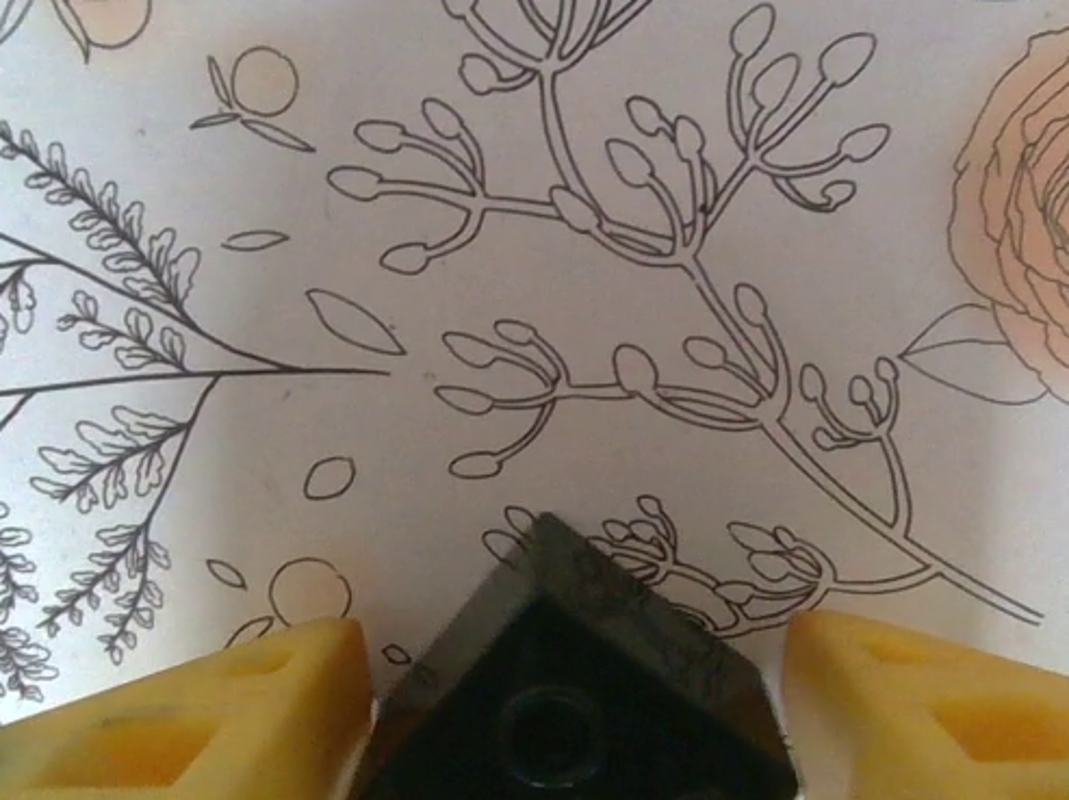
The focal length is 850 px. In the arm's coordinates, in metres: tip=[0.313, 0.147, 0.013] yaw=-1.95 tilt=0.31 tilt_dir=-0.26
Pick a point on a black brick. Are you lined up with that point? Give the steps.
Black brick: pixel (562, 751)
Spot straight below the gripper: (578, 657)
Gap right in the image ≈ -0.001 m
Gap up in the image ≈ 0.001 m
Image right, in the arm's axes = (cos(yaw), sin(yaw)) = (cos(-1.95), sin(-1.95)) = (-0.370, -0.929)
Image up, in the arm's axes = (-sin(yaw), cos(yaw)) = (0.929, -0.370)
Move = gap right × image right + gap up × image up = -0.001 × (-0.370, -0.929) + 0.001 × (0.929, -0.370) = (0.001, 0.001) m
Goal = tip + move = (0.313, 0.147) + (0.001, 0.001) = (0.314, 0.148) m
Length of the move = √(0.001² + 0.001²) = 0.001 m
Lined up (within 0.02 m)? 0.001 < 0.02, so yes
